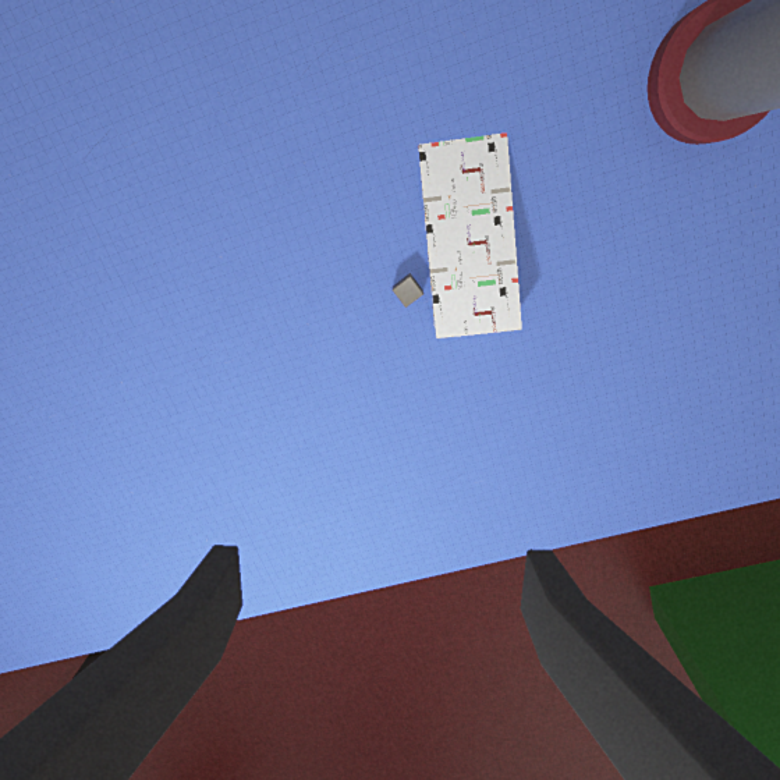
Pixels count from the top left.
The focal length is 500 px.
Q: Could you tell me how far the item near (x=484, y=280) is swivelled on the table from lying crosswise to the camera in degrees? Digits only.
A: 83
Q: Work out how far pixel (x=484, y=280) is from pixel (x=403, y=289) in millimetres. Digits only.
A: 65
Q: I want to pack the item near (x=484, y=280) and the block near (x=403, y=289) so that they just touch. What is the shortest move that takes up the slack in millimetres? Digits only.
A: 7
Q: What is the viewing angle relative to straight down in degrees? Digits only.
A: 21
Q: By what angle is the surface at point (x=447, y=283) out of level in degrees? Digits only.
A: 15
